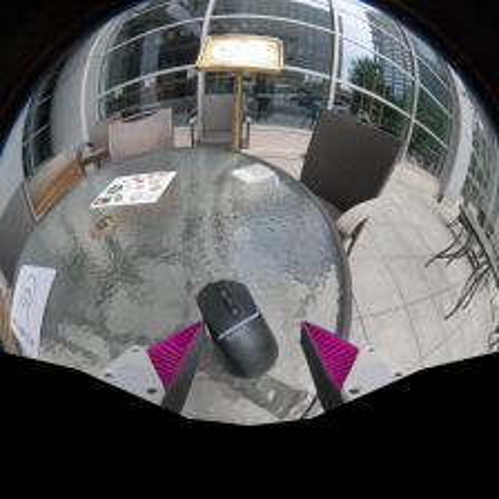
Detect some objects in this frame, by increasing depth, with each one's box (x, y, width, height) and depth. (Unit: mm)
1. black computer mouse: [196, 281, 82, 98], 169 mm
2. white paper with drawing: [89, 172, 87, 35], 414 mm
3. brown wicker chair: [301, 109, 102, 145], 835 mm
4. brown wicker chair: [109, 107, 65, 56], 1022 mm
5. brown wicker chair: [189, 94, 63, 55], 1862 mm

